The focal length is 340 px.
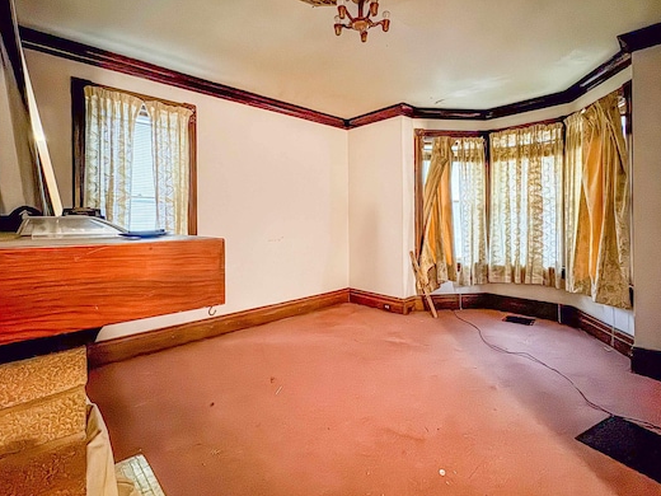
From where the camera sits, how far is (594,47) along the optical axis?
101 inches

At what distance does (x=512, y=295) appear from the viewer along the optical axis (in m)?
4.09

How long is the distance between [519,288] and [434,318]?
46.2 inches

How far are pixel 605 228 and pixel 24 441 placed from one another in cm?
367

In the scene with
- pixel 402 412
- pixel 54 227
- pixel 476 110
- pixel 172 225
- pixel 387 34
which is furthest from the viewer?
pixel 476 110

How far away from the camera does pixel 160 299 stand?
47 centimetres

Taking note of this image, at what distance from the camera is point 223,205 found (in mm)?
3543

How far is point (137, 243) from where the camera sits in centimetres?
44

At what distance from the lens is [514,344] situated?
10.0 feet

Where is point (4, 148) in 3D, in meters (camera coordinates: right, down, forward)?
(-1.29, -0.40, 1.45)

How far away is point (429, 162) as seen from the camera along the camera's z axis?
419cm

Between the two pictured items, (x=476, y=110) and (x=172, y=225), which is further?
(x=476, y=110)

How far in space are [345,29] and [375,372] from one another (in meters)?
2.54

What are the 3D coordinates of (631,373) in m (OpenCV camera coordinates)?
(2.25, 0.93, 2.37)

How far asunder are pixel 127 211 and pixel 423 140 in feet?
10.8

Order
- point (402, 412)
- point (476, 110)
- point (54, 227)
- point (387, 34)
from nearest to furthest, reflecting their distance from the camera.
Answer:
point (54, 227), point (402, 412), point (387, 34), point (476, 110)

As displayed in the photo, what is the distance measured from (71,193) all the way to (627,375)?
14.4 feet

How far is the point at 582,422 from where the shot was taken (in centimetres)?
184

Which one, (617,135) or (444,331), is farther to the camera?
(444,331)

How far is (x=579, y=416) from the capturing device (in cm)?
189

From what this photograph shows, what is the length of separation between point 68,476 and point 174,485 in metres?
1.27

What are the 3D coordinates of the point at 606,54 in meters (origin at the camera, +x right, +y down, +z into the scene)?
(2.32, -1.62, 2.64)

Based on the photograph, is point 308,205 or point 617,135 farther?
point 308,205
